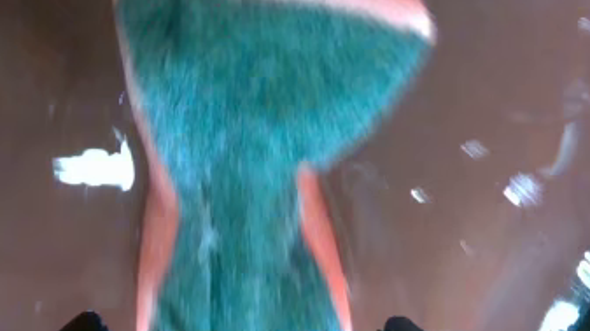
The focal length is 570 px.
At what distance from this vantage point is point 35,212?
0.13 meters

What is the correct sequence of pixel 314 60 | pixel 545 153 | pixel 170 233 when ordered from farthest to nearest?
pixel 545 153, pixel 170 233, pixel 314 60

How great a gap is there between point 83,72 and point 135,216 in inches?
1.48

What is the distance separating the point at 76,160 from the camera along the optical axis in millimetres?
125

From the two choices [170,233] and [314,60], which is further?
[170,233]

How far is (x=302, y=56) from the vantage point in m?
0.09

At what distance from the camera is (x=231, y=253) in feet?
0.36

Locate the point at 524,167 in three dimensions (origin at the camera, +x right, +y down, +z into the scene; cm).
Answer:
(5.2, 0.0, 13.6)

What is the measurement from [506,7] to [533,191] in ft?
0.15

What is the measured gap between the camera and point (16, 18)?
107mm

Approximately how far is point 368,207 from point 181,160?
0.05 meters

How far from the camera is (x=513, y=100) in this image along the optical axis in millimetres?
127

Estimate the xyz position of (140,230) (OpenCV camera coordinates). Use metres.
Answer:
(-0.038, 0.016, 0.136)

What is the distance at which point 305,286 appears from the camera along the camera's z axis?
122mm

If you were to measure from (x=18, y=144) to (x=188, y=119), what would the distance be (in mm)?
50

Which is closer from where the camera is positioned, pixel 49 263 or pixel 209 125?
pixel 209 125

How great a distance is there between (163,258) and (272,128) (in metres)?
0.04

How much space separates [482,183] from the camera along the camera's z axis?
0.14 m

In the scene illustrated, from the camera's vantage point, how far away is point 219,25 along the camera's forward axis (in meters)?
0.09

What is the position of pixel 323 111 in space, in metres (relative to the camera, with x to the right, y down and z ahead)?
(0.004, -0.009, 0.095)

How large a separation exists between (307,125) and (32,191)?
0.07 metres

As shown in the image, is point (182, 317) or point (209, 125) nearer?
point (209, 125)

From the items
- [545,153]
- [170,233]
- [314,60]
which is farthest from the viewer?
[545,153]
